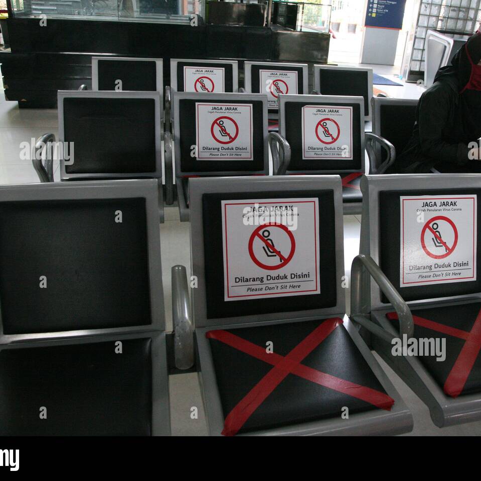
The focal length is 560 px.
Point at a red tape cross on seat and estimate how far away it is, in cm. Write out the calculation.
Location: (287, 370)
Opposite edges: (207, 337), (388, 396)
Apparent size = sqrt((388 - 207)**2 + (396 - 337)**2) = 190 px
Real size ~ 50.0 cm
Depth = focal length * real size / apparent size = 560 * 50.0 / 190 = 147.4 cm
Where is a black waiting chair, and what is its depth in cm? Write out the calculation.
Location: (278, 313)
Opposite edges: (231, 177), (320, 432)
Apparent size = sqrt((320 - 231)**2 + (432 - 177)**2) = 270 px
Real size ~ 77.3 cm
Depth = focal length * real size / apparent size = 560 * 77.3 / 270 = 160.3 cm
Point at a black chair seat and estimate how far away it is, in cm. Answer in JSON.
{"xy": [67, 391], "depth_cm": 138.2}
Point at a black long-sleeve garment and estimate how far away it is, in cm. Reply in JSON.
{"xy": [455, 137], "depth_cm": 261.1}
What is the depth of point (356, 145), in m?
2.888
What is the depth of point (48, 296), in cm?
151.7
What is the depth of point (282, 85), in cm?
374.1
